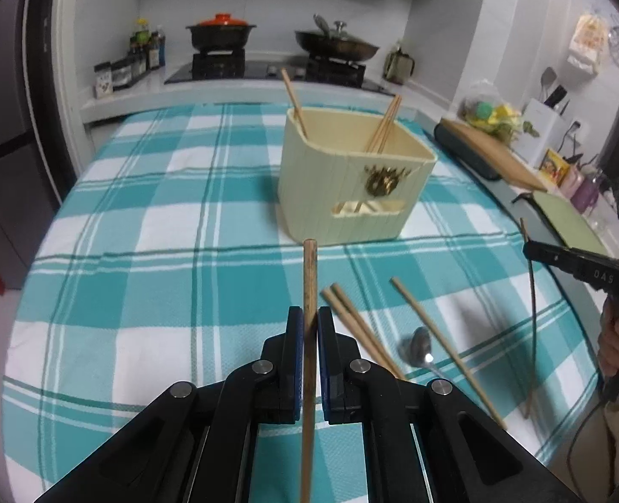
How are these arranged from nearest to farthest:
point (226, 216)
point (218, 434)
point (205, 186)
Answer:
point (218, 434) < point (226, 216) < point (205, 186)

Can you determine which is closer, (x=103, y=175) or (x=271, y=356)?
(x=271, y=356)

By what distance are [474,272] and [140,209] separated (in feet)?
1.552

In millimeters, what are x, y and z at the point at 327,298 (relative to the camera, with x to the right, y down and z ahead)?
(18, 47, 258)

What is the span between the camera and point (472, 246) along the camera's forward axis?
362 millimetres

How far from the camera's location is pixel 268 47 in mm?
906

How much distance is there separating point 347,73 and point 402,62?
39.4cm

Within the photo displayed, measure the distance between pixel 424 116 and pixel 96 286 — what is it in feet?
2.867

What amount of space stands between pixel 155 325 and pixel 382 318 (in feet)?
0.728

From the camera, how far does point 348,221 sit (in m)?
0.288

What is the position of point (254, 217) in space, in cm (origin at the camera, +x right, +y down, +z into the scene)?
(-6.9, -4.3, 32.3)

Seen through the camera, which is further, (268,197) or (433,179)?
(433,179)

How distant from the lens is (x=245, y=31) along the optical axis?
62.4 cm

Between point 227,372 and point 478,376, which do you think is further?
point 478,376

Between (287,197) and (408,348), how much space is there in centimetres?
21.3

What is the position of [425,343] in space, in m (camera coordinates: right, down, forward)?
(0.108, 0.086, 0.218)

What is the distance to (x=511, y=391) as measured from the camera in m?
0.205

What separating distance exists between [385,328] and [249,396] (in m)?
0.212

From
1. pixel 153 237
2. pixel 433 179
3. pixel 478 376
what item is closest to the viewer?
pixel 478 376

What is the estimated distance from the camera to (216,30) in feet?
1.856

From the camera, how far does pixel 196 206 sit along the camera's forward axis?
0.320m

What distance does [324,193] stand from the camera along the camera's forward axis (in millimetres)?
251

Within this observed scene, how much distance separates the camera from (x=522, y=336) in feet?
0.847
